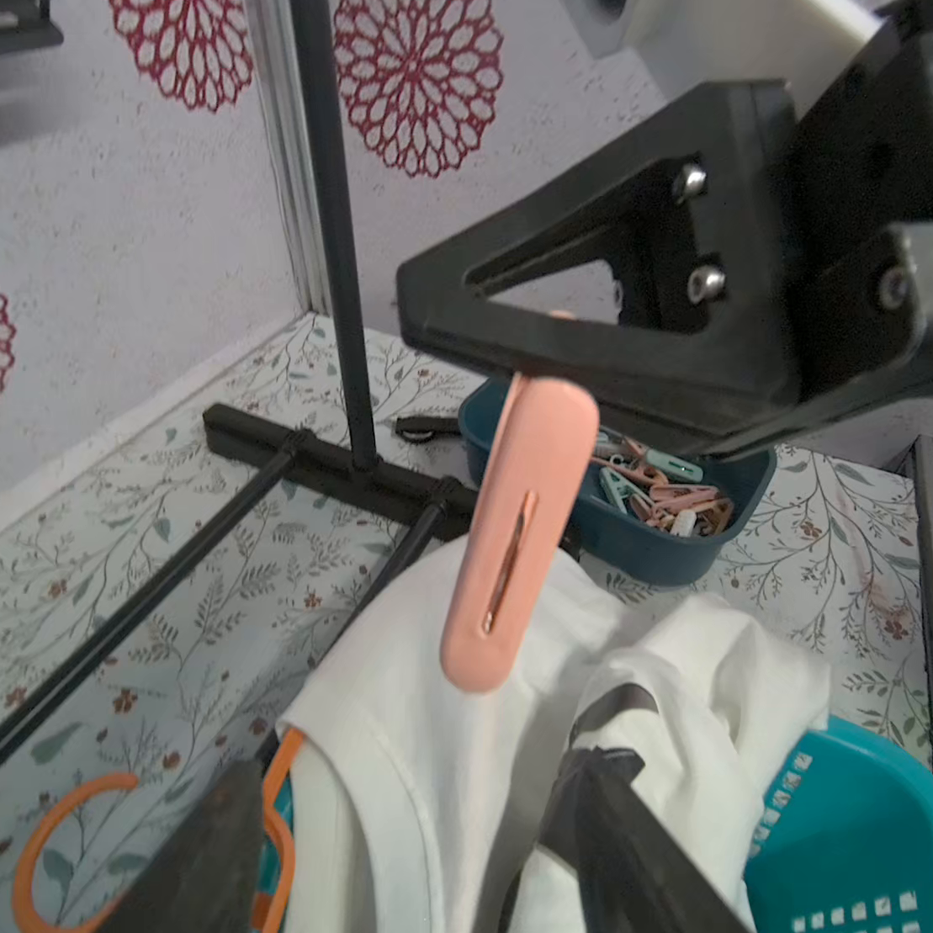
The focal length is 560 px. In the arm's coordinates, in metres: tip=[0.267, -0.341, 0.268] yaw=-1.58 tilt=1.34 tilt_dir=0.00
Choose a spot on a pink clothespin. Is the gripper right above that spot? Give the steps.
Pink clothespin: pixel (521, 526)
Where the gripper would land: below the image
Offset right in the image ≈ 0.019 m
Offset up in the image ≈ 0.038 m
Image right, in the arm's axes = (cos(yaw), sin(yaw)) = (cos(-1.58), sin(-1.58)) = (-0.009, -1.000)
Image up, in the arm's axes = (-sin(yaw), cos(yaw)) = (1.000, -0.009)
Move = offset right · image right + offset up · image up = 0.019 · (-0.009, -1.000) + 0.038 · (1.000, -0.009) = (0.038, -0.019) m
Goal = tip + move = (0.267, -0.341) + (0.038, -0.019) = (0.305, -0.360) m
Distance to move = √(0.038² + (-0.019)²) = 0.042 m
Lined up (within 0.02 m)? 0.042 ≥ 0.02, so no
